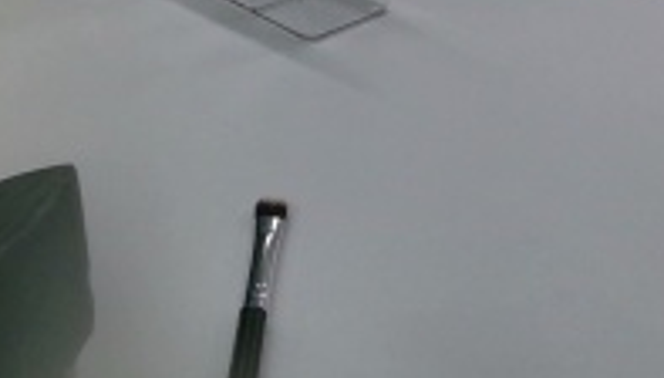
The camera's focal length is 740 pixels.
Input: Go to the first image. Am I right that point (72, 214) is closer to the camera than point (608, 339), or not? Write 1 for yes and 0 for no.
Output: 1
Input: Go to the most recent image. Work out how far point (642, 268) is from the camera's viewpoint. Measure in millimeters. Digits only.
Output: 233
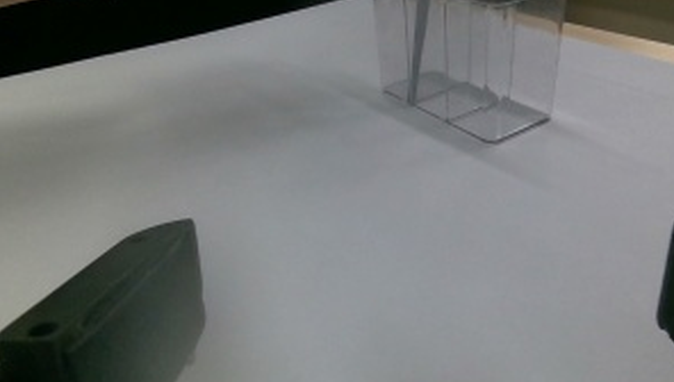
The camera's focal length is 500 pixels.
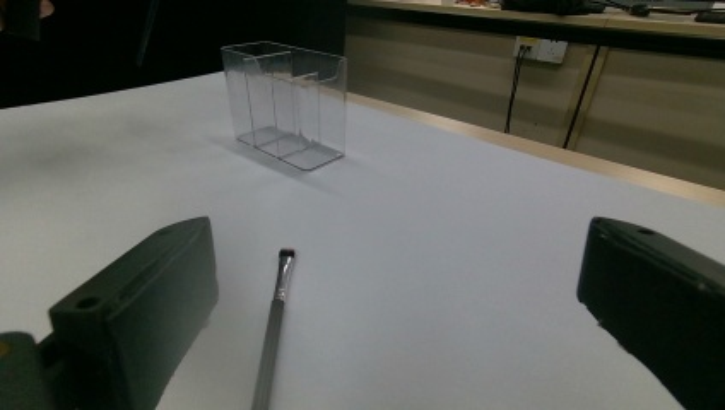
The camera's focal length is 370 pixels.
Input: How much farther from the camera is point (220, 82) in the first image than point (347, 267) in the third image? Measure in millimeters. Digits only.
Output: 68
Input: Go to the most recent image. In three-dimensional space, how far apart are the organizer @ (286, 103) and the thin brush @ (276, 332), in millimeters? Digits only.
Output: 219
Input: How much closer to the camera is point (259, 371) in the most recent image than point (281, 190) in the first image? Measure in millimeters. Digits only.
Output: 81
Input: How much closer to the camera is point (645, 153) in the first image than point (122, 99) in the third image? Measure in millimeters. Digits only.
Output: 264
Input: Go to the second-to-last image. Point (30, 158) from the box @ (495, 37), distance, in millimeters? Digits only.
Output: 332
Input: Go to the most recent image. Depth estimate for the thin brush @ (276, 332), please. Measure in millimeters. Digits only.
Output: 201
